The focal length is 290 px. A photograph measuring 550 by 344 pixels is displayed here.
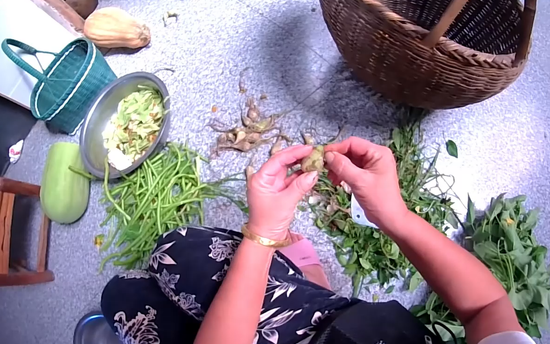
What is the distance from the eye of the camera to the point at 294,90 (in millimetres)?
784

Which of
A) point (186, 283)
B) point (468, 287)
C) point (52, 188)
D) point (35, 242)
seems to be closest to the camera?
point (468, 287)

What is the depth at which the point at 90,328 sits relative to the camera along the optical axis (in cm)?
64.8

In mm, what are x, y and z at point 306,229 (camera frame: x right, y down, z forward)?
(80, 142, 700)

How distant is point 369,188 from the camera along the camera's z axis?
293 mm

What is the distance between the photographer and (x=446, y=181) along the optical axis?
673mm

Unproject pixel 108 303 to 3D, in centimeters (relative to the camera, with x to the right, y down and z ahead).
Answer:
(-23.8, 18.0, 32.5)

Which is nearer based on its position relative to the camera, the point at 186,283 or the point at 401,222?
the point at 401,222

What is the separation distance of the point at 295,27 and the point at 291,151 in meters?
0.676

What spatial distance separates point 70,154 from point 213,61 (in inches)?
20.58

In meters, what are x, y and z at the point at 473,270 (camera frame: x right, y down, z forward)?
(0.239, 0.106, 0.265)

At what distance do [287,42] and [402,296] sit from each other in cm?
79.3

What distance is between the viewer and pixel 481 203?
64.6 centimetres

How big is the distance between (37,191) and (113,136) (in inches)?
13.16

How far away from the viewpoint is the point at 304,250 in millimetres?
648

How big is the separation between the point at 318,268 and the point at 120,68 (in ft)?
3.122

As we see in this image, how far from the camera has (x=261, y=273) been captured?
0.325m

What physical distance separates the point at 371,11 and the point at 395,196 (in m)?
0.328

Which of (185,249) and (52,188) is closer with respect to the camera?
(185,249)

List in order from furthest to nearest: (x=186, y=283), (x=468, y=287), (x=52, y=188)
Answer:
(x=52, y=188) > (x=186, y=283) > (x=468, y=287)

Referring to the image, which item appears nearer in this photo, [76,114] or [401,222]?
[401,222]

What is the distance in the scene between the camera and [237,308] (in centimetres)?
29.6

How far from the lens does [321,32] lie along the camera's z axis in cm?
81.6
